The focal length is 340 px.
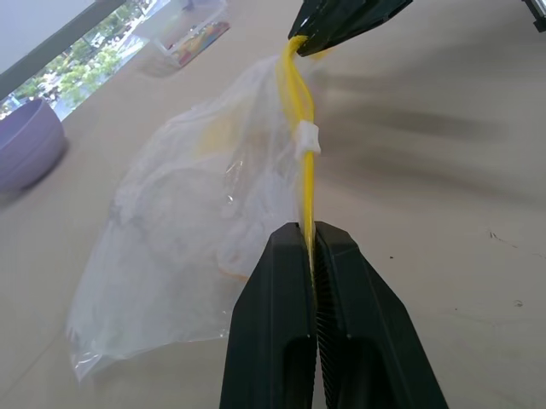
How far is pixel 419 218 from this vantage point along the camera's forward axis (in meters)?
0.135

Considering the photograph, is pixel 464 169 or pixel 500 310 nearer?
pixel 500 310

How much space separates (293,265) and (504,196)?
0.326 feet

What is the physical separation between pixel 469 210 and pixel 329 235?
0.077 metres

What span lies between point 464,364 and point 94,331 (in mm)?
166

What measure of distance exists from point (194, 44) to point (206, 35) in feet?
0.062

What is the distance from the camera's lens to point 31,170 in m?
0.338

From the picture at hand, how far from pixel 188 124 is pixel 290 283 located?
19.3 cm

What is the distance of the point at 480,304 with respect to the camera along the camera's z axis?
4.21 inches

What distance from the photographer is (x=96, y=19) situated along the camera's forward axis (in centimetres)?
61.0

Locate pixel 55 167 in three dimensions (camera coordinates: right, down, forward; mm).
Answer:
(-234, -43, 358)

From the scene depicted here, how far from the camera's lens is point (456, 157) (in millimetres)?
145

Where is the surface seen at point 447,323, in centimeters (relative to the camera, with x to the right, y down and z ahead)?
(5.6, 3.7, 10.8)

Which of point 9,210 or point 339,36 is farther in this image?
point 9,210

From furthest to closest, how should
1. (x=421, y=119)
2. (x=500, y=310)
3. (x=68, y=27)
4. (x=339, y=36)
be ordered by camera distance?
(x=68, y=27), (x=421, y=119), (x=339, y=36), (x=500, y=310)

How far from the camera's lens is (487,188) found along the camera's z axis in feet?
0.426

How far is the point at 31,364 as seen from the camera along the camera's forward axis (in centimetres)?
18.3

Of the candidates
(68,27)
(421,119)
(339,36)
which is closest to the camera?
(339,36)

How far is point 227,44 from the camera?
34.9 cm

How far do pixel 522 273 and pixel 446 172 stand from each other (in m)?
0.051

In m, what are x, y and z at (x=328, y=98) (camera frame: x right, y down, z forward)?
(0.033, -0.066, 0.203)

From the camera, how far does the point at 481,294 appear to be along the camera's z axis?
10.9 cm
